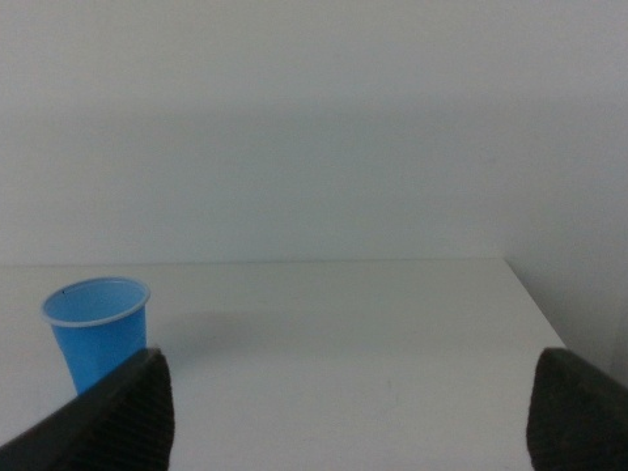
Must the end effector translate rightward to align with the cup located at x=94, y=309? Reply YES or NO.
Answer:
NO
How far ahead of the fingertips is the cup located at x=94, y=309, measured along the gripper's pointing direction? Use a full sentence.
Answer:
Counting only the direction the gripper points, the cup located at x=94, y=309 is ahead of the jaw tips by 29.8 cm.
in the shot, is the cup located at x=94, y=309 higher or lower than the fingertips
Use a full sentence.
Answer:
In the shot, the cup located at x=94, y=309 appears higher than the fingertips.
